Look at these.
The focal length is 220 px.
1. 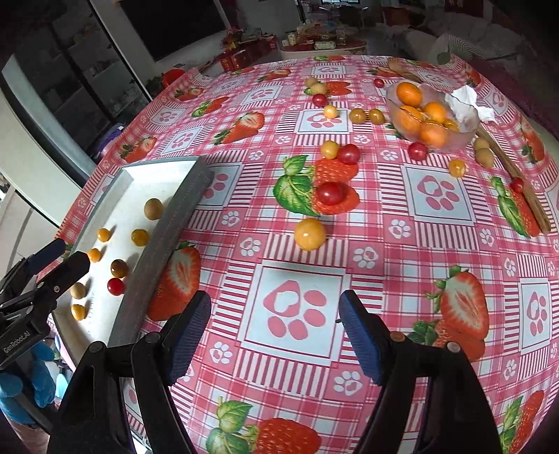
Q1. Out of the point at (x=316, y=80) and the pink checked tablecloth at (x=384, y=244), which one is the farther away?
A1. The point at (x=316, y=80).

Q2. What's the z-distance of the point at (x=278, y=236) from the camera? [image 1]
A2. 0.186 meters.

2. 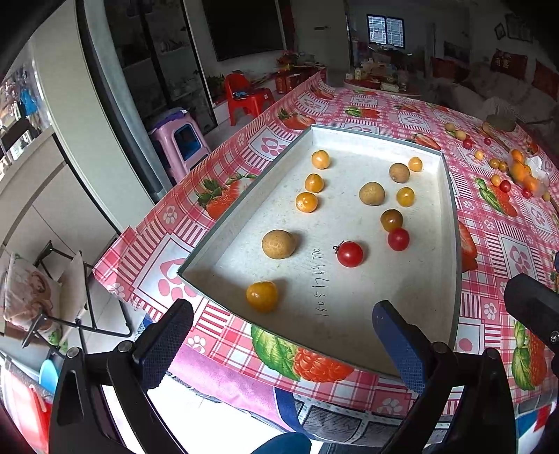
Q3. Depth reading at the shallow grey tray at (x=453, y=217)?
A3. 0.159 meters.

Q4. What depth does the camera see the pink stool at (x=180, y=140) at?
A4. 1.204 meters.

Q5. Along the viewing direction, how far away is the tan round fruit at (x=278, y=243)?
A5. 0.176 meters.

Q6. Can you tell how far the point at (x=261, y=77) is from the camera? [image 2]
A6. 2.418 meters.

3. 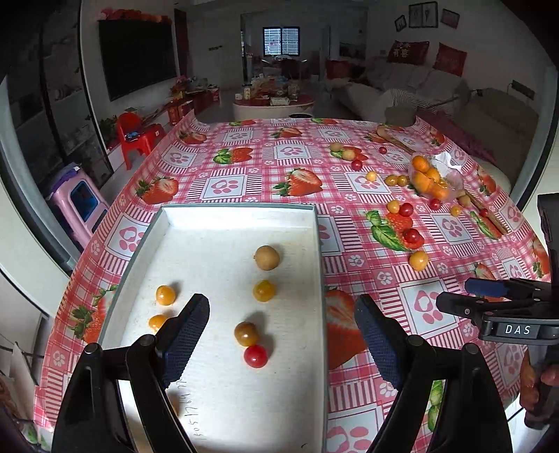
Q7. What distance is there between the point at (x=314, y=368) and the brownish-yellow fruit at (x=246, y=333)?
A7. 0.067 meters.

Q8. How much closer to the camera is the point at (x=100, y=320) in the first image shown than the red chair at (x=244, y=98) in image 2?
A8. 1.476 meters.

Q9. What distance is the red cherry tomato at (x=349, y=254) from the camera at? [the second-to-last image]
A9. 0.167 meters.

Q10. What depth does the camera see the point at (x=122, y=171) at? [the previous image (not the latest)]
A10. 0.889 meters.

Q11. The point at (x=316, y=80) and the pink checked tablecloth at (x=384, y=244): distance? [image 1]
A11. 0.322 meters.

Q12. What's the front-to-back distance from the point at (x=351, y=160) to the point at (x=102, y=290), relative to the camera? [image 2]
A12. 0.585 meters.

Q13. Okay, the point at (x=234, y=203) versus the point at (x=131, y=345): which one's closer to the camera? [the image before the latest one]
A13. The point at (x=131, y=345).

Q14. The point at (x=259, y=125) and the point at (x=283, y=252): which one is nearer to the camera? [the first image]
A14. The point at (x=283, y=252).

